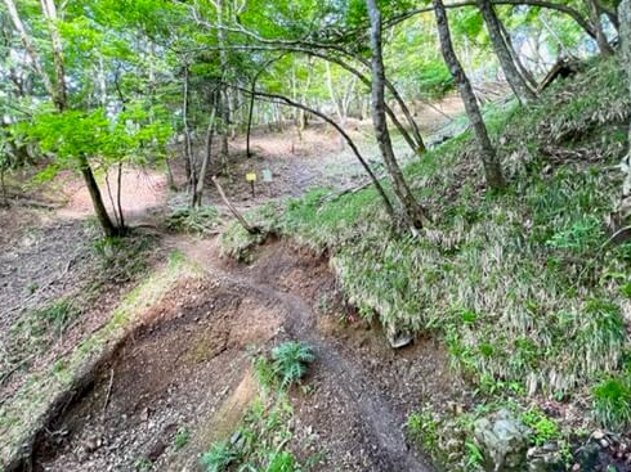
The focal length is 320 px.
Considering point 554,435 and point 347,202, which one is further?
point 347,202

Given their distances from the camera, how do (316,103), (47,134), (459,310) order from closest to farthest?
(459,310) < (47,134) < (316,103)

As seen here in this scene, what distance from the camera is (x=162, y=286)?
6555 mm

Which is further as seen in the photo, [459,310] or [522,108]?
[522,108]

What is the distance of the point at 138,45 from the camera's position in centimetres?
945

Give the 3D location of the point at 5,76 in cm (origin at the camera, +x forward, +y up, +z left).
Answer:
(1258, 654, 1279)

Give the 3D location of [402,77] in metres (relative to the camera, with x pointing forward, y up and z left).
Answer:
(18.07, 8.70, -4.72)

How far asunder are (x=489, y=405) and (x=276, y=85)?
1405cm

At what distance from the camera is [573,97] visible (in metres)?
5.31

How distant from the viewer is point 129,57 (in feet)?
26.4

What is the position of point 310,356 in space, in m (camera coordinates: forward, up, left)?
(4.35, -1.70, 0.08)

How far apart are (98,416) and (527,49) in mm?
31355

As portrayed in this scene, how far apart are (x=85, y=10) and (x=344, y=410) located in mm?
13115

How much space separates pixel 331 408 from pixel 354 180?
25.7 feet

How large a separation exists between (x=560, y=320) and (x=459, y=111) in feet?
70.2

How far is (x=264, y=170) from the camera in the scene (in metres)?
14.3

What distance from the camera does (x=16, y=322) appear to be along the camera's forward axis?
19.5 feet

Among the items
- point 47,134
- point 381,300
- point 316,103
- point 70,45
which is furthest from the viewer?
point 316,103

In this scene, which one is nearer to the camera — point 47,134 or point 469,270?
point 469,270

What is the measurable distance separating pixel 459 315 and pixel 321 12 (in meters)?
6.17

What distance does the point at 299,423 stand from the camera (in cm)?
375

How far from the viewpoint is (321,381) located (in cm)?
413

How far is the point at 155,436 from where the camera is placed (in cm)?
449
